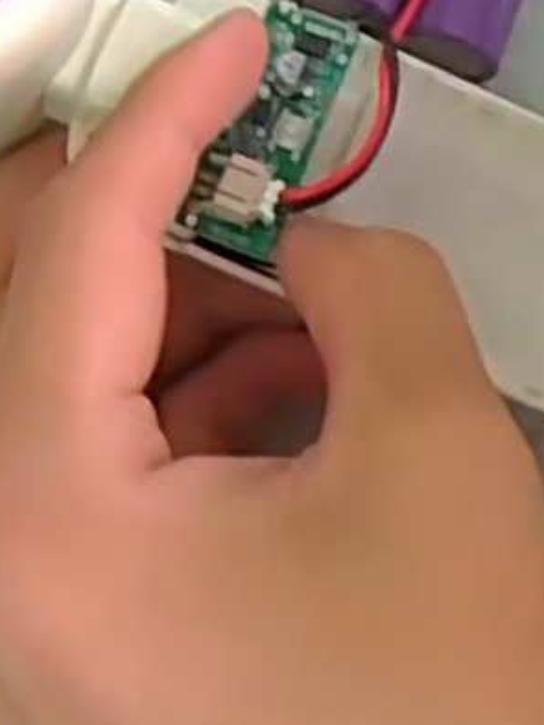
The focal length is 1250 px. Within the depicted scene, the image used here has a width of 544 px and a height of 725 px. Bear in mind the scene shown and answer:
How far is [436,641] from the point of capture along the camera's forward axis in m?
0.134

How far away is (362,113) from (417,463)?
0.074 m

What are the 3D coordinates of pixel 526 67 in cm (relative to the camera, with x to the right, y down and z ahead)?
(4.3, -5.0, 21.0)

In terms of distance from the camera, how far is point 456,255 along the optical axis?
0.198 metres

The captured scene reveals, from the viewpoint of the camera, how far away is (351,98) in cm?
19.5

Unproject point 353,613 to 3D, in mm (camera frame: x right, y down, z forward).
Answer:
(8, 26, 134)

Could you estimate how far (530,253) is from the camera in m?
0.199

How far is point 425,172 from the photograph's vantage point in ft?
0.644

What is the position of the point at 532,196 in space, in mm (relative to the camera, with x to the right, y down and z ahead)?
(41, -27, 199)

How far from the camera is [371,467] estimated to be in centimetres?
14.1

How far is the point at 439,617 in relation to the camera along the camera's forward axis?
136mm

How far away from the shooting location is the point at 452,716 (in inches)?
5.20

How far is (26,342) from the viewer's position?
13.8cm
